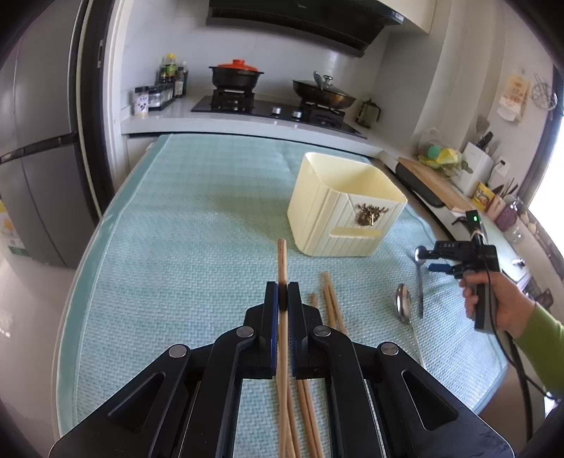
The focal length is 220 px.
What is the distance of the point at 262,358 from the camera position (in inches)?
2.60

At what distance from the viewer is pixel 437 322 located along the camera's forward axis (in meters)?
0.29

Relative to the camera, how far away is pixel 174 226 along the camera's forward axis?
1.081ft

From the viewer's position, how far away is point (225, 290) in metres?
0.27

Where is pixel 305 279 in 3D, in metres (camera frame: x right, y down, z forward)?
(0.037, 0.068, 0.312)

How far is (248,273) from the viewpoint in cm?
29.7

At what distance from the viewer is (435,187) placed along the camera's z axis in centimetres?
58.5

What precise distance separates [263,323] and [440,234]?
2.151ft

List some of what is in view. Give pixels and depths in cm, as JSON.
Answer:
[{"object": "light-green woven mat", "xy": [176, 247], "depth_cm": 30.2}, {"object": "cream utensil holder", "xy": [338, 211], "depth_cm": 28.5}]

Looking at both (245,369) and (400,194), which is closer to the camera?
(245,369)

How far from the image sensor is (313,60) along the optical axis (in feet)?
3.13

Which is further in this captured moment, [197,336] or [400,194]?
[400,194]

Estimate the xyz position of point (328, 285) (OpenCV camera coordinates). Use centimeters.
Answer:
(7.0, 7.5, 30.2)

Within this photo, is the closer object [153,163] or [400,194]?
[400,194]

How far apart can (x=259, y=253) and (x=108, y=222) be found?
27.6cm

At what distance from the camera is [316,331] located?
0.245ft

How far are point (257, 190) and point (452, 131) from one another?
3.506 ft

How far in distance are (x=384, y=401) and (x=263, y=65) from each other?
4.372ft
